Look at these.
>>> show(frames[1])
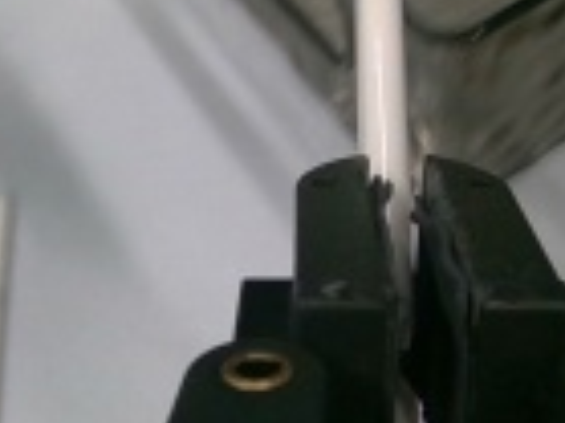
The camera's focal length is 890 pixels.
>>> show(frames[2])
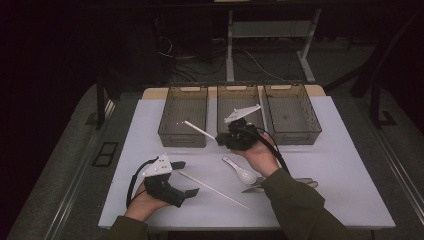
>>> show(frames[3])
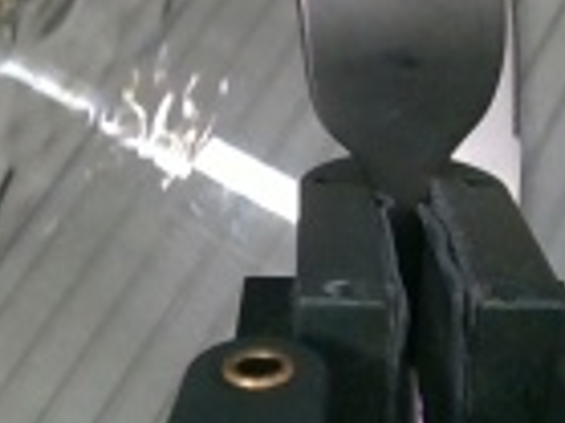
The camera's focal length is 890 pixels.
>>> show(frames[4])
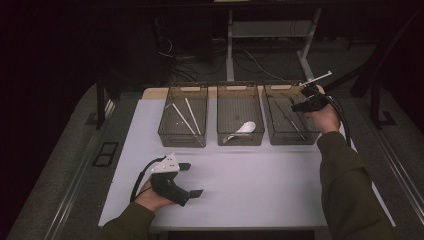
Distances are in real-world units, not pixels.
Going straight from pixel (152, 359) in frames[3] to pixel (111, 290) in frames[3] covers 1.7cm.
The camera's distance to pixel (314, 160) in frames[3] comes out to 19.6cm.
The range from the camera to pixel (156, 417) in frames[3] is 18.0cm.
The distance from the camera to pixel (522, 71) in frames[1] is 19.2cm.
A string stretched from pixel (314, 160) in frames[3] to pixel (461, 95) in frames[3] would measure 8.7cm.
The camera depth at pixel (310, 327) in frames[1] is 7.2cm.
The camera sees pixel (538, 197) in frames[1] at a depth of 23.5cm.
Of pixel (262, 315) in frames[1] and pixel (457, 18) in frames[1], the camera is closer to pixel (262, 315) in frames[1].
